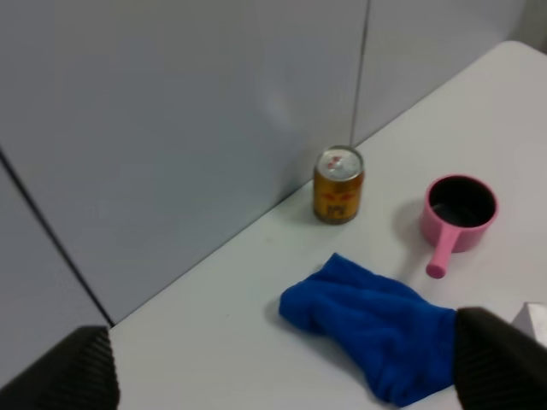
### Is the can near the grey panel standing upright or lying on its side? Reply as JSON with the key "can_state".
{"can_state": "upright"}

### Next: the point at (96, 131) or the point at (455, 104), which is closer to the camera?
the point at (96, 131)

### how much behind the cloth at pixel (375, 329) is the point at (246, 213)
10.8 centimetres

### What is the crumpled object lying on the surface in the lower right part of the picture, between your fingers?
A blue cloth

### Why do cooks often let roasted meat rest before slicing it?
Resting helps the meat keep its juices when it is cut.

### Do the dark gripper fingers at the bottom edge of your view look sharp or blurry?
Blurry, out of focus

